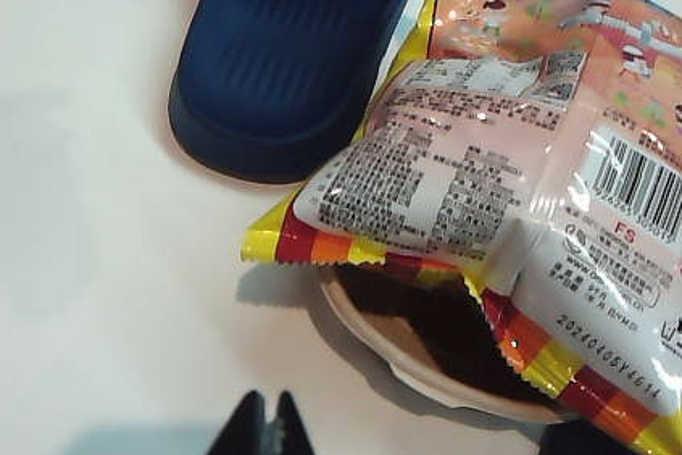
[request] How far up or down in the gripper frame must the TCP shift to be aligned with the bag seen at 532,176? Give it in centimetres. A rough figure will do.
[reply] down 4 cm
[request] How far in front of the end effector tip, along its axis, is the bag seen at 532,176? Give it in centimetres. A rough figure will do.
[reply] 11 cm
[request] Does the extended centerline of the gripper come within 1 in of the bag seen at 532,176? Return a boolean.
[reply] false
